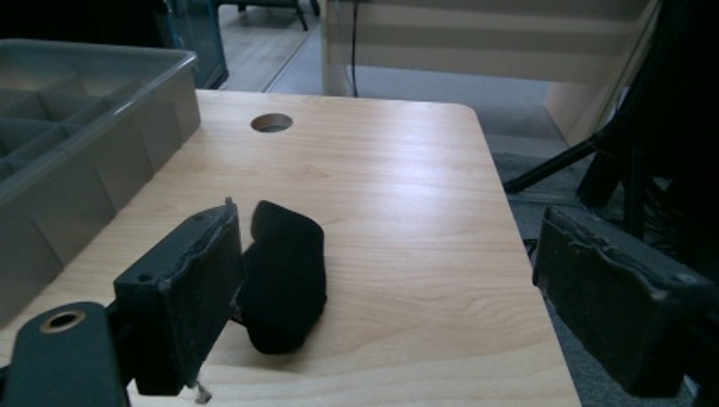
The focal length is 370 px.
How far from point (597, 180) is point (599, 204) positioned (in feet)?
0.318

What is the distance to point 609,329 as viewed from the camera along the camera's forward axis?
2.69 inches

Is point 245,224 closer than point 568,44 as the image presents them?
Yes

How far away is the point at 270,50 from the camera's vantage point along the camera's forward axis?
95.74 inches

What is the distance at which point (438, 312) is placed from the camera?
0.790 ft

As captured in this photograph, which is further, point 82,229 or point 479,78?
point 479,78

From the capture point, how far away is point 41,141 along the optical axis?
0.316 metres

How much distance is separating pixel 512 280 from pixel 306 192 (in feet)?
0.613

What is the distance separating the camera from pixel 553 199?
4.330ft

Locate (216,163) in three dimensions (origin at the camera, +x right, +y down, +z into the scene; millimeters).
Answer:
(-143, -40, 370)

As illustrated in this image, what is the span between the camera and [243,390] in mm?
199

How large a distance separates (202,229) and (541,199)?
142.1 centimetres

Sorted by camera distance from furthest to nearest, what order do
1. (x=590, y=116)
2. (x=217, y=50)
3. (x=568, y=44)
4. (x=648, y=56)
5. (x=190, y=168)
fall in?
(x=217, y=50)
(x=590, y=116)
(x=568, y=44)
(x=648, y=56)
(x=190, y=168)

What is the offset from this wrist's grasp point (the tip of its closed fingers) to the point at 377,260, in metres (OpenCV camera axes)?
(0.005, 0.036, 0.163)

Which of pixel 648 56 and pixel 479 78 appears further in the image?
pixel 479 78

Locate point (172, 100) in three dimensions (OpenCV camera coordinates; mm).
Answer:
(-182, -100, 358)

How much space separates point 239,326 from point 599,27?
156.4cm

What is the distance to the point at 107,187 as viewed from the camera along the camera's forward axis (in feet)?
0.951

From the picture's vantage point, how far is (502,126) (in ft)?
5.741

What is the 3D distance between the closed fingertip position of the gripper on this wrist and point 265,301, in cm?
11.9

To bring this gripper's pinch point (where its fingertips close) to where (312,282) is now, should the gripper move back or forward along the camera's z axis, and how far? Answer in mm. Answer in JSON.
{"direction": "forward", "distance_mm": 119}

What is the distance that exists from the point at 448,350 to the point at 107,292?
0.745ft

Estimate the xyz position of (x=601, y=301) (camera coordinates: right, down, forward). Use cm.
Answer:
(4.6, 1.9, 7.0)

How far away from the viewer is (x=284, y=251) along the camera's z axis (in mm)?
232

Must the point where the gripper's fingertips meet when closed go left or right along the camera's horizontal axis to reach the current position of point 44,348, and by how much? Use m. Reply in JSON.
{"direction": "left", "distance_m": 0.053}

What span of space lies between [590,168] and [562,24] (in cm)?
52.3

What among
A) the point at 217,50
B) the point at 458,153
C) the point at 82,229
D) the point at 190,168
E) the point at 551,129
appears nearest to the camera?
the point at 82,229
